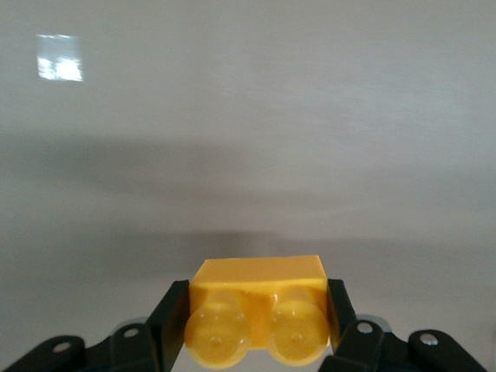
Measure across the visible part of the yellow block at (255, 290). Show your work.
True size: about 4.3 cm
Edges: (254, 258), (257, 347)
Apparent size = sqrt((257 - 254)^2 + (347 - 258)^2) = 89 px
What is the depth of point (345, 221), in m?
0.260
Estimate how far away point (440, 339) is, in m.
0.101
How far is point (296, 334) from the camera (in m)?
0.133
